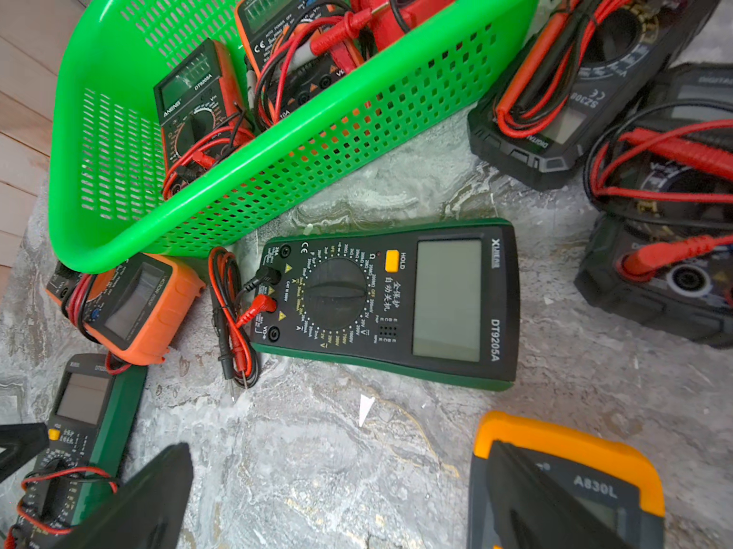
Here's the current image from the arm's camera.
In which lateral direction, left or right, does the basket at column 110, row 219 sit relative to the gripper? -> left
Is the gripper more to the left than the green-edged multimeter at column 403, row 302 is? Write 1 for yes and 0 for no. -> 1
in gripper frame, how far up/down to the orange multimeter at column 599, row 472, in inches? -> down: 1.5
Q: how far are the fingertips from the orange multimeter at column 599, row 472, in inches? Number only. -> 4.6
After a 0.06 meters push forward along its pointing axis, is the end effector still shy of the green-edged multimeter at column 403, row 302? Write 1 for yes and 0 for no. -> 1
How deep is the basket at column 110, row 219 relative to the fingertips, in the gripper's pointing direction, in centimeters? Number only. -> 19.1
